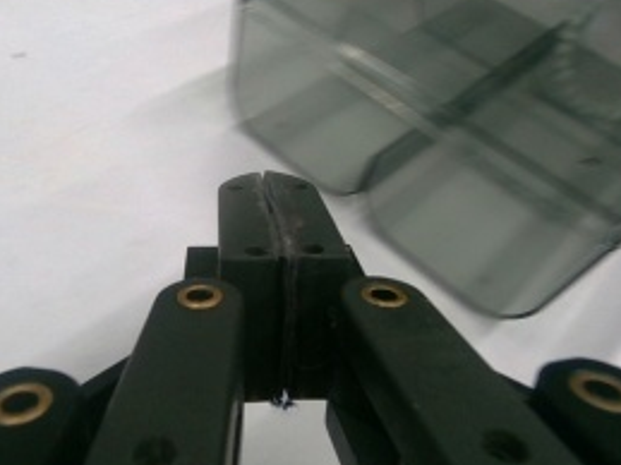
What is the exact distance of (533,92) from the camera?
0.245 m

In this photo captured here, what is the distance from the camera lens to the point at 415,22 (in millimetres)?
259

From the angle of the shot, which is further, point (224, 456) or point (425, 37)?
point (425, 37)

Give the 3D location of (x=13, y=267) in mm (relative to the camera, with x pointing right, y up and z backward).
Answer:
(-83, -10, -135)

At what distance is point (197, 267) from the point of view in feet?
0.306

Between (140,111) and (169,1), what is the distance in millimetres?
80

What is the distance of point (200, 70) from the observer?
8.21 inches

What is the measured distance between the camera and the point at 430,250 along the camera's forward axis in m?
0.171

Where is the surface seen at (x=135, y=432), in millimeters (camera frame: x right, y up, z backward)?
(-18, -21, -51)

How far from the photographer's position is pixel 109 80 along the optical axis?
19.3 centimetres

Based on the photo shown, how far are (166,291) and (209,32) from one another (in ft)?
0.587

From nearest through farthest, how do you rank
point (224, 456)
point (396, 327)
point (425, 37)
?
point (224, 456) < point (396, 327) < point (425, 37)

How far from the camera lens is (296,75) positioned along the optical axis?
0.522 feet

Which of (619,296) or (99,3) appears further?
(99,3)

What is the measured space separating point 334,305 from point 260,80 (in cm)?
10.8

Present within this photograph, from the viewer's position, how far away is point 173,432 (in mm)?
52

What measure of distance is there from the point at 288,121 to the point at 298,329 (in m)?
0.101
